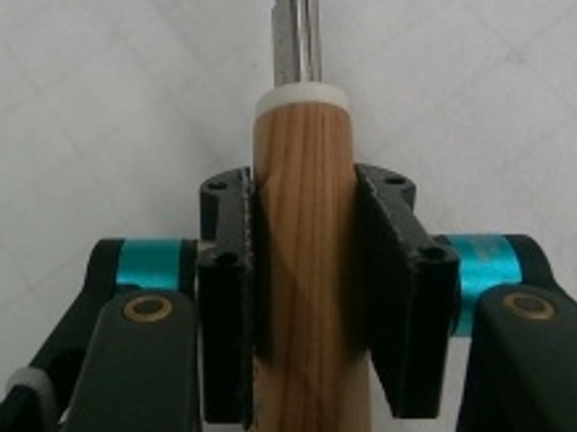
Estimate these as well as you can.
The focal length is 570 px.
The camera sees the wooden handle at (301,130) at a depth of 8.5 centimeters.
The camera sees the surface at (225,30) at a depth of 13.2 centimeters.
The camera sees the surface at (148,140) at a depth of 12.4 centimeters.
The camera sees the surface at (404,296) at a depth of 6.9 centimeters.
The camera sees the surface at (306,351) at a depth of 7.6 centimeters.
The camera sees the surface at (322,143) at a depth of 8.5 centimeters.
